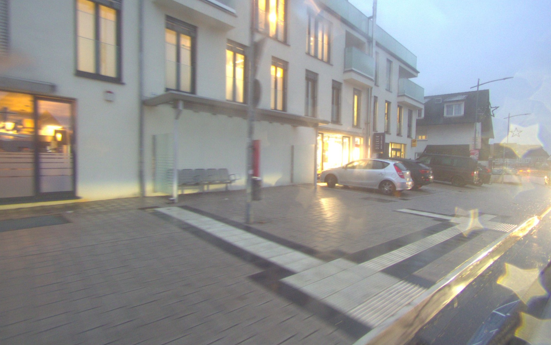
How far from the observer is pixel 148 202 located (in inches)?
319

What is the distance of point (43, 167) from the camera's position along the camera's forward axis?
24.4 ft

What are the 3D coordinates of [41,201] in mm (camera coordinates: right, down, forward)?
(-5973, 700, 7239)

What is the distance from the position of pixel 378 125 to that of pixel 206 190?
49.4ft

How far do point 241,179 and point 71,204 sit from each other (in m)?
5.96

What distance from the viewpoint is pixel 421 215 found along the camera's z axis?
24.4 ft

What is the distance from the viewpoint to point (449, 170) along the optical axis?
62.9ft

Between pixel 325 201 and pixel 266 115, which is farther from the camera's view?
pixel 266 115

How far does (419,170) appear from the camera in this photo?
14174 mm

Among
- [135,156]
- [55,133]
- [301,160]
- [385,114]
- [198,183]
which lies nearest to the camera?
[55,133]

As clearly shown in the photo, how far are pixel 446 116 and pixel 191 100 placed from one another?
116ft

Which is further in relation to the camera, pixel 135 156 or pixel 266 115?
pixel 266 115

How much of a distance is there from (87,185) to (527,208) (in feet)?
49.1

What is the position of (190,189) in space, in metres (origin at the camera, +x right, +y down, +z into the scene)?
(-3.07, 0.59, 10.29)

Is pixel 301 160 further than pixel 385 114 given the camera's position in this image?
No

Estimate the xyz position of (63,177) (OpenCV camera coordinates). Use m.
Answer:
(-5.76, 0.12, 7.70)

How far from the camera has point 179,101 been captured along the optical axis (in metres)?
8.02

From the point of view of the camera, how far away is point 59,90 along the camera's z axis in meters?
7.38

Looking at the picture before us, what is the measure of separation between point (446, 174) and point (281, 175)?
1242 centimetres

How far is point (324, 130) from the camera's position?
16197 mm

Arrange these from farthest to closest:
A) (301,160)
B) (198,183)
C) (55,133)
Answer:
(301,160) → (198,183) → (55,133)

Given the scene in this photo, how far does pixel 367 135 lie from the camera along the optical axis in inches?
784

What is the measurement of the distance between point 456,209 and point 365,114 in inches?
458
